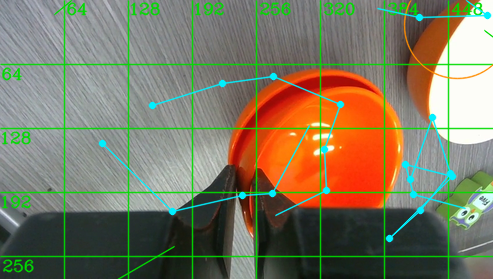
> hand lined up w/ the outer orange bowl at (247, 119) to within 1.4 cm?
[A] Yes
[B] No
B
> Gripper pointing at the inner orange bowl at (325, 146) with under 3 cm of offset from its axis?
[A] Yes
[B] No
B
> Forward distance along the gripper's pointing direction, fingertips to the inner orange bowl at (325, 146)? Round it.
3 cm
